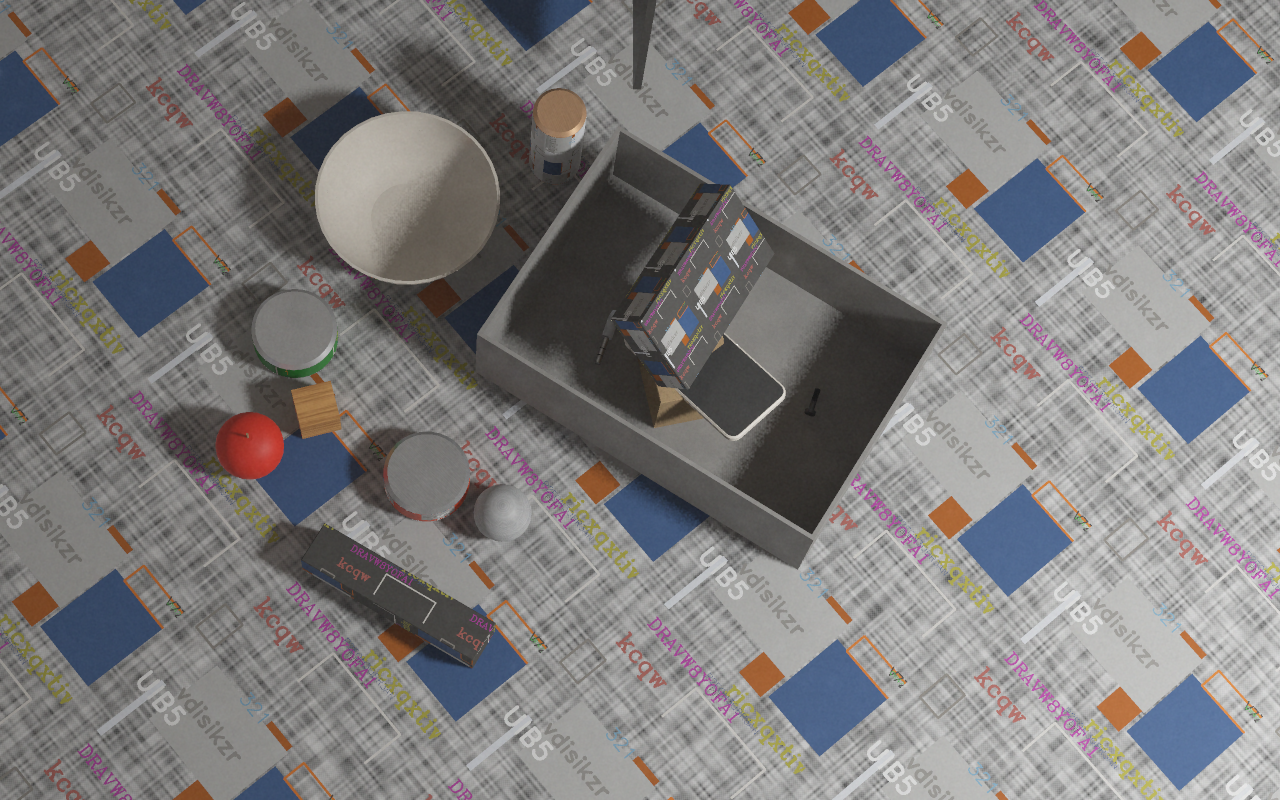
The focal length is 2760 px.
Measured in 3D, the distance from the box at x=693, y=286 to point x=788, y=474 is 0.24 m.
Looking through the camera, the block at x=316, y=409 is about 2.72 m away.
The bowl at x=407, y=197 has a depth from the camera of 2.83 m.
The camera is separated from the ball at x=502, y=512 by 2.68 m.
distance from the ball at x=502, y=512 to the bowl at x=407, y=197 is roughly 0.36 m
